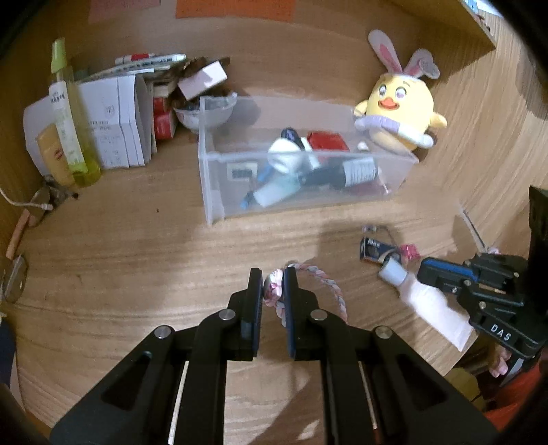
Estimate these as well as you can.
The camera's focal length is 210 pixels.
the surface at (174,227) camera range:
7.6in
the surface at (323,63) depth:
13.1in
additional distance the surface at (439,179) beyond the surface at (178,301):
8.1in
